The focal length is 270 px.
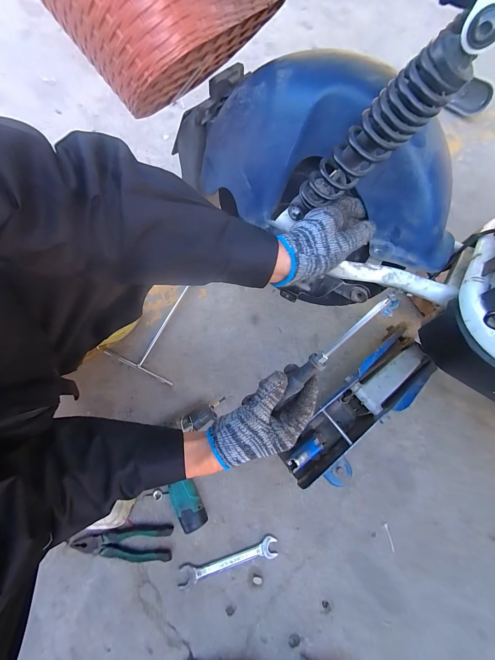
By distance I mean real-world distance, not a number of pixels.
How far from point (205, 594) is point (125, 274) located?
1.926 ft

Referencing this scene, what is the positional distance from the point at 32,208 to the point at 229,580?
64.3 cm

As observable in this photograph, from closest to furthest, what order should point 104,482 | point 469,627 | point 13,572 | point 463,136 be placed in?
1. point 13,572
2. point 104,482
3. point 469,627
4. point 463,136

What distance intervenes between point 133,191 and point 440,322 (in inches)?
15.81

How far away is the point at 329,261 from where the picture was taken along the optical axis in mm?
310

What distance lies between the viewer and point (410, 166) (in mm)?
300

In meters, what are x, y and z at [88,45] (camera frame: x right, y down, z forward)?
(-0.176, -0.313, 0.300)

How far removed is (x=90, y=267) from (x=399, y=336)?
57.5cm

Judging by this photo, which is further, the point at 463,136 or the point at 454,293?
the point at 463,136

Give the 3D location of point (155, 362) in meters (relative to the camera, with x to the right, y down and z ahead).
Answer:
(-0.219, 0.077, 0.649)

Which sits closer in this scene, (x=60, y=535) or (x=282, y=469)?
(x=60, y=535)

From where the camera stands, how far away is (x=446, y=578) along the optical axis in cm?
47.0

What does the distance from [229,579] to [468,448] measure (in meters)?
0.537

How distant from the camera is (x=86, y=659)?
0.486 meters

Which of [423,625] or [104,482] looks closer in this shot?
[104,482]

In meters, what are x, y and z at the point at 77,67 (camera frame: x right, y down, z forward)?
(-0.724, -1.115, 1.155)

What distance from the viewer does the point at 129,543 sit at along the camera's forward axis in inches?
20.80

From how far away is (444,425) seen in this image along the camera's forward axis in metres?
0.578

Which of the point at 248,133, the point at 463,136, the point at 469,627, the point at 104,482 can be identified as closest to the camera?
the point at 104,482

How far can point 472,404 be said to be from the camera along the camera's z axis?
592mm

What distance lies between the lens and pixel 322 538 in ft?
1.696

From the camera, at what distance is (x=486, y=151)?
84.2 cm

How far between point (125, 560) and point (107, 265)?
1.911 ft
